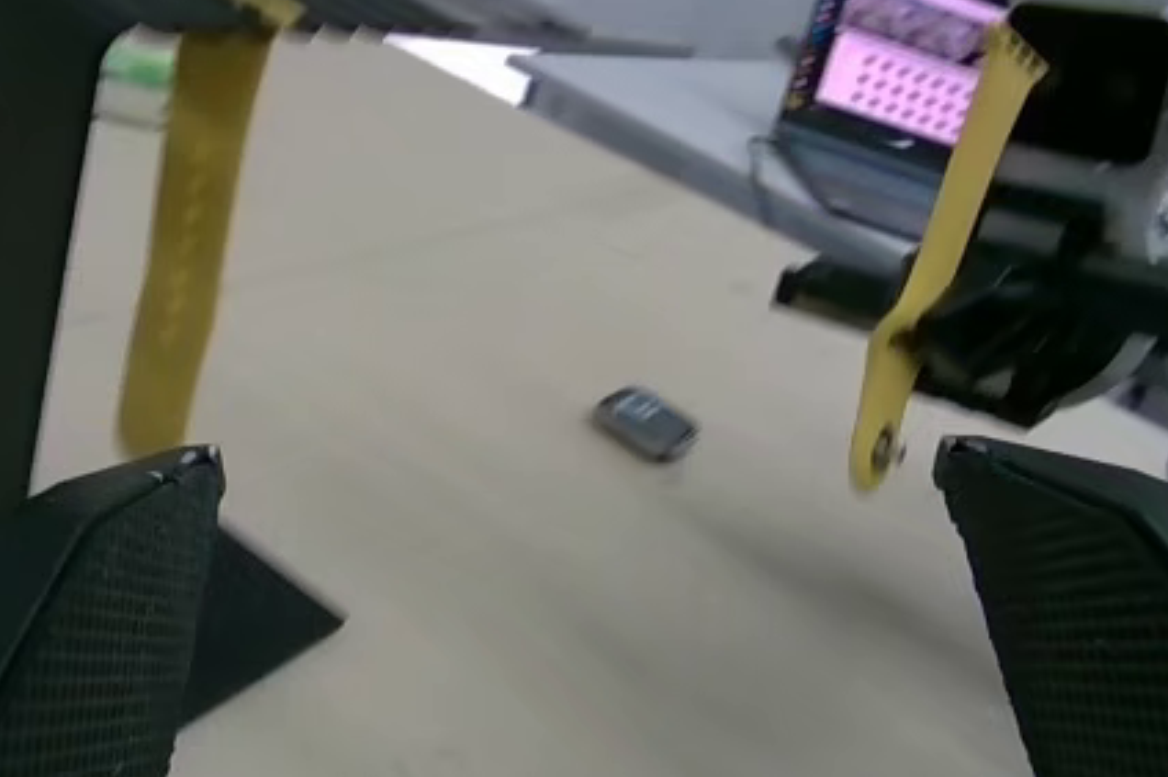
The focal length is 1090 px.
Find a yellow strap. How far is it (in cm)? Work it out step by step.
Position in the image: (219, 70)
Edge pixels: (152, 236), (224, 251)
Apparent size = √((224 - 152)² + (251 - 236)²) = 74 px
Real size ≈ 1.3 cm
Distance = focal length × real size / apparent size = 1090 × 1.3 / 74 = 19.1 cm
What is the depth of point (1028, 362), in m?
0.286
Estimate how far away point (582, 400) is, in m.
0.469
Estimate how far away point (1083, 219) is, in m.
0.282
